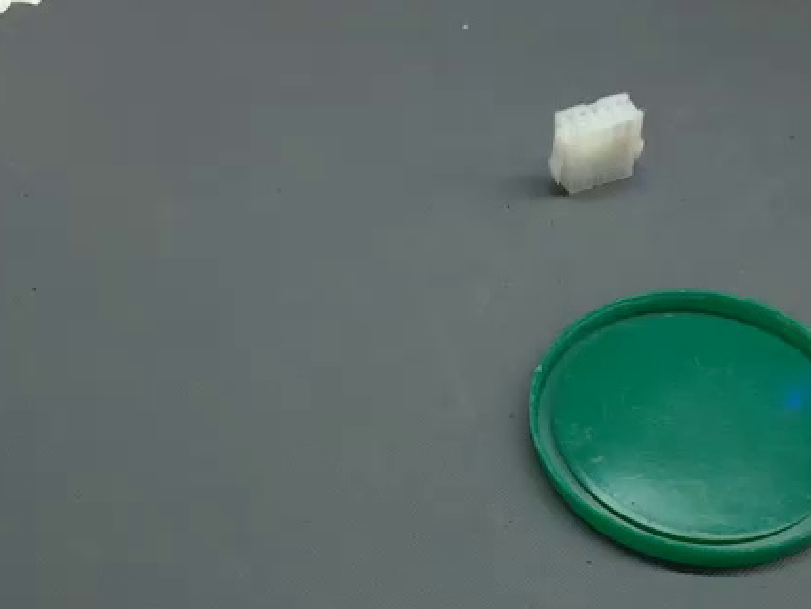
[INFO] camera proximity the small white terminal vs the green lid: the green lid
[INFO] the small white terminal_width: 1.1 inches
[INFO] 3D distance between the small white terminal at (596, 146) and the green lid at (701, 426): 4.0 inches
